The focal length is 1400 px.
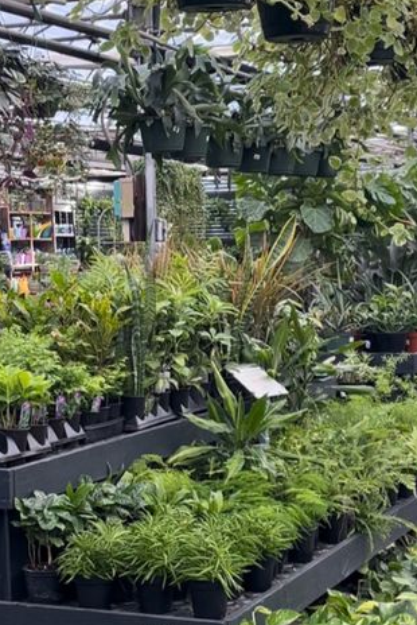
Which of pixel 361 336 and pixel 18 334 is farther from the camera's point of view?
pixel 361 336

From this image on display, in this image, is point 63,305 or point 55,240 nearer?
point 63,305

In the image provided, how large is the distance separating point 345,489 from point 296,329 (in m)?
1.18

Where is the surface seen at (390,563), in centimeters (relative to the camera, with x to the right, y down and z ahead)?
(63, 87, 483)

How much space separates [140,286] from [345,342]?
1.73 meters

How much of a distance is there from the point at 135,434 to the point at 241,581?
869mm

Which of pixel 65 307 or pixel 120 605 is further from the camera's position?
pixel 65 307

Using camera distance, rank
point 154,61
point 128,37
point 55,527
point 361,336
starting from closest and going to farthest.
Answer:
point 128,37, point 55,527, point 154,61, point 361,336

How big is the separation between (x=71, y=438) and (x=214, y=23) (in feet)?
4.02

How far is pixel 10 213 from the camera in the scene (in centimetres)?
1209

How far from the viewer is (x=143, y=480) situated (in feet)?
13.3

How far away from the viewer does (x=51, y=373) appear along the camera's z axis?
4.10 metres

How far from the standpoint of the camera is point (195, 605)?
3440mm

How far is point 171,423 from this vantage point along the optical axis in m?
4.59

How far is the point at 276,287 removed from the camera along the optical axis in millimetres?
5480

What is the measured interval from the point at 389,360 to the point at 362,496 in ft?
7.23

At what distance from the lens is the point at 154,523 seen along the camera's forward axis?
354 centimetres

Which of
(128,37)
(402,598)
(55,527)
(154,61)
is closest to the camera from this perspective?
(128,37)

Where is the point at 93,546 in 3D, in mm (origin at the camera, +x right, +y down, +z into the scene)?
(-284, 576, 3424)

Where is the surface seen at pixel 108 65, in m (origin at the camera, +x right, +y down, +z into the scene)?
(-0.73, -1.79, 10.27)

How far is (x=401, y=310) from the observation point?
23.2 feet

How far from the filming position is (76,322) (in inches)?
183

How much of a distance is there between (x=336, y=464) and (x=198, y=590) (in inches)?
42.0
